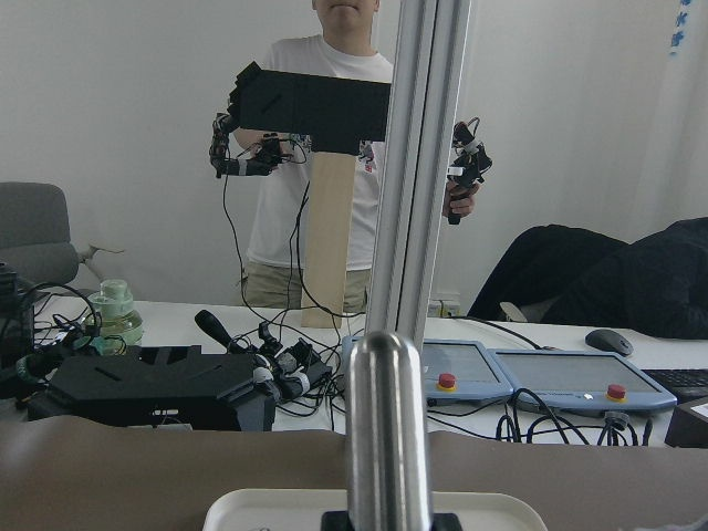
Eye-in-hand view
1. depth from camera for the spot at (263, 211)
Maybe 1437 millimetres.
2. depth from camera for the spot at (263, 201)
Maybe 1436 millimetres.
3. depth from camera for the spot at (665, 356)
Maybe 1189 millimetres.
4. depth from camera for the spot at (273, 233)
Maybe 1422 millimetres.
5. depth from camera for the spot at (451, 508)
Maybe 496 millimetres.
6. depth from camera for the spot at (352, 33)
Maybe 1311 millimetres.
